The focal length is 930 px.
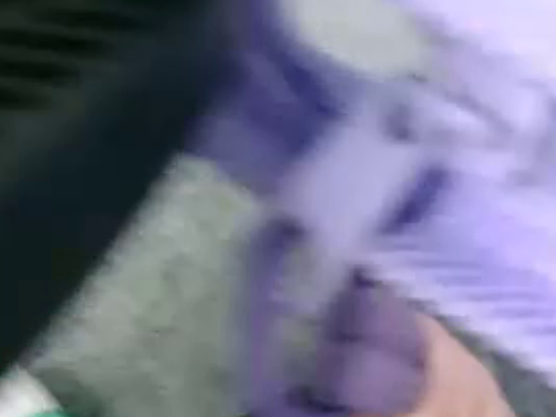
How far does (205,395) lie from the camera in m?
0.198

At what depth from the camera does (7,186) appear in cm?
6.6

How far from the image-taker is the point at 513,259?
81mm

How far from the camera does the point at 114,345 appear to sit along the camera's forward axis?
204mm

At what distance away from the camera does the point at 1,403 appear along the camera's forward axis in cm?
18.9

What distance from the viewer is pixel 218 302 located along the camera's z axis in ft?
0.662

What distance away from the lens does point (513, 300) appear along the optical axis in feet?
0.261

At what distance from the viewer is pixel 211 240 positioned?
0.205 meters

